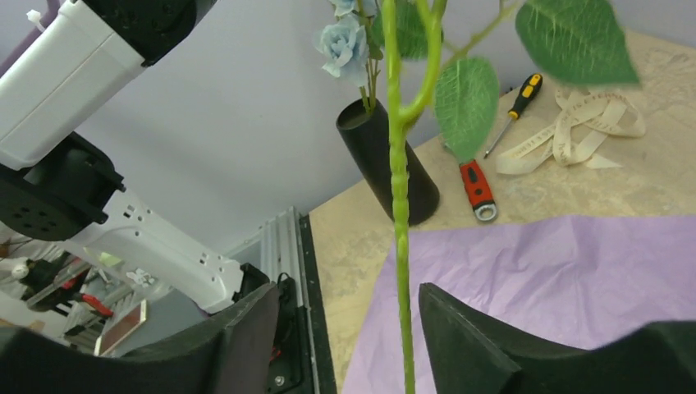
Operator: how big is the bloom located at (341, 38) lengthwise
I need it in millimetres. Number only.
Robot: 70
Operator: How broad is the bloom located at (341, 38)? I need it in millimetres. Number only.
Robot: 46
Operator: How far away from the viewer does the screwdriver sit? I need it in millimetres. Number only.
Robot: 636
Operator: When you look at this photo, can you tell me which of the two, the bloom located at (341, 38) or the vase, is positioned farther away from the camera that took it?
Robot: vase
